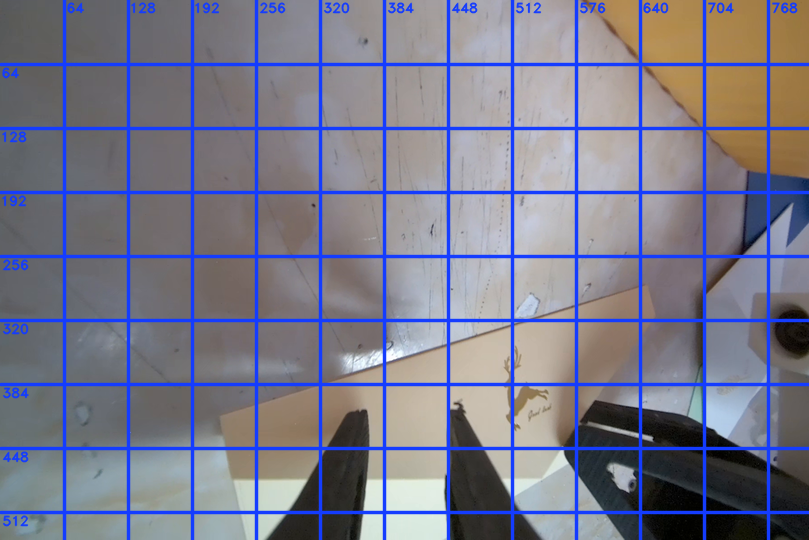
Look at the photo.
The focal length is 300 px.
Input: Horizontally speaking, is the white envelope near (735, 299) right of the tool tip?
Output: Yes.
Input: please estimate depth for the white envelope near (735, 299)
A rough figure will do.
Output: 0.25 m.
